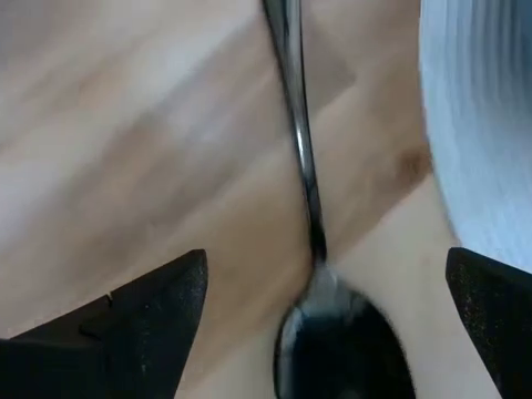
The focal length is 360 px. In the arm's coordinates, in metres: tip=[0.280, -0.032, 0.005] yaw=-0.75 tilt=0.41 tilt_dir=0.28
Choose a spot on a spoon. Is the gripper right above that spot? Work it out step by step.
Spoon: pixel (317, 241)
Where the gripper would land: (314, 258)
Offset right in the picture: about 0.001 m
Offset up in the picture: about 0.006 m
Picture right, in the arm's axes = (cos(yaw), sin(yaw)) = (cos(-0.75), sin(-0.75)) = (0.732, -0.682)
Picture up, in the arm's axes = (-sin(yaw), cos(yaw)) = (0.682, 0.732)
Move = offset right * picture right + offset up * picture up = 0.001 * (0.732, -0.682) + 0.006 * (0.682, 0.732) = (0.005, 0.004) m
New position = tip + move = (0.280, -0.032) + (0.005, 0.004) = (0.285, -0.028) m
Length of the move = sqrt(0.005^2 + 0.004^2) = 0.006 m
Lined up (within 0.02 m)? 0.006 < 0.02, so yes
